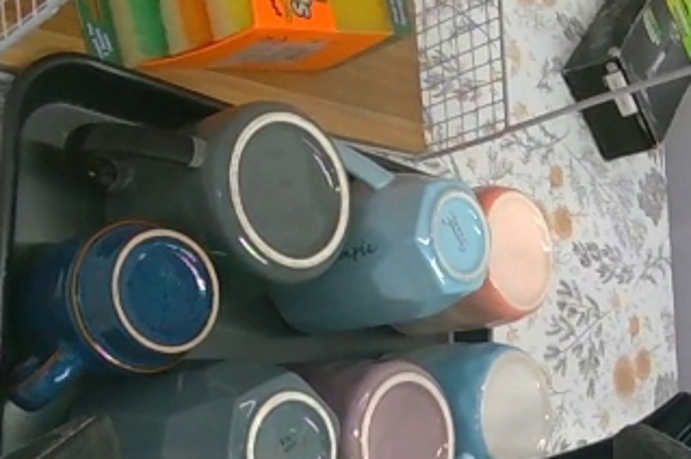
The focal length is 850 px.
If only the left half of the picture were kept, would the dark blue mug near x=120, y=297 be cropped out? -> no
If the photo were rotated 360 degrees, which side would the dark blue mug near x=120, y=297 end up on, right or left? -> left
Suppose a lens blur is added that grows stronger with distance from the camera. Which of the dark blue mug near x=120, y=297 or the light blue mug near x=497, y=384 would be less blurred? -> the dark blue mug
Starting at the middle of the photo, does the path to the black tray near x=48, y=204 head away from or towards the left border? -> towards
